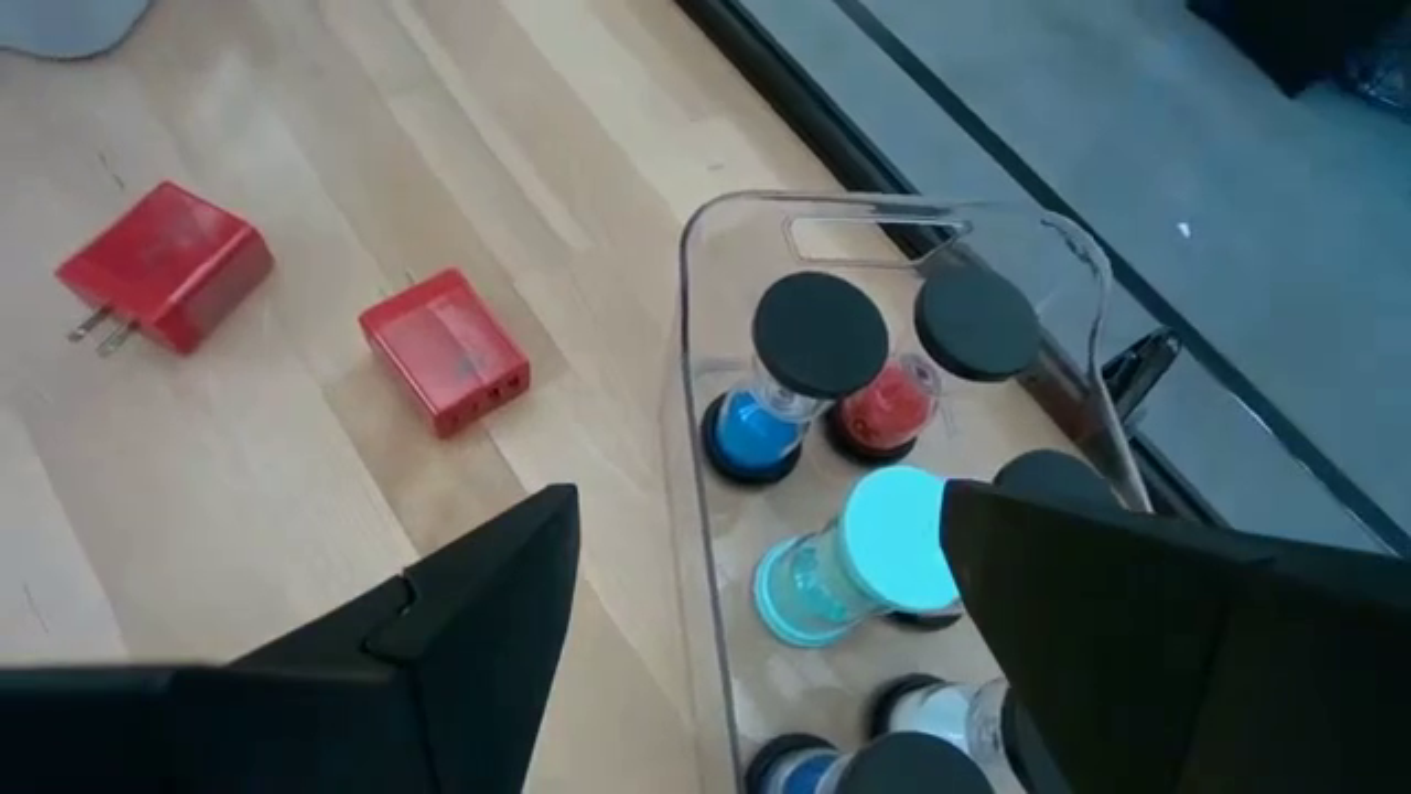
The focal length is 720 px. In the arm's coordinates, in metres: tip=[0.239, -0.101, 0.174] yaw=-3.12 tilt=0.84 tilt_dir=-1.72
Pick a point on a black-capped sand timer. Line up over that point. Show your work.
Black-capped sand timer: pixel (816, 329)
Spot straight below the gripper: (636, 664)
Gap right in the picture ≈ 0.045 m
Gap up in the picture ≈ 0.095 m
Picture right, in the arm's axes = (cos(yaw), sin(yaw)) = (cos(-3.12), sin(-3.12)) = (-1.000, -0.022)
Picture up, in the arm's axes = (-sin(yaw), cos(yaw)) = (0.022, -1.000)
Move = gap right × picture right + gap up × picture up = 0.045 × (-1.000, -0.022) + 0.095 × (0.022, -1.000) = (-0.043, -0.096) m
Goal = tip + move = (0.239, -0.101) + (-0.043, -0.096) = (0.196, -0.197) m
Length of the move = √((-0.043)² + (-0.096)²) = 0.105 m
Lined up before moving (within 0.02 m)? 0.105 ≥ 0.02, so no
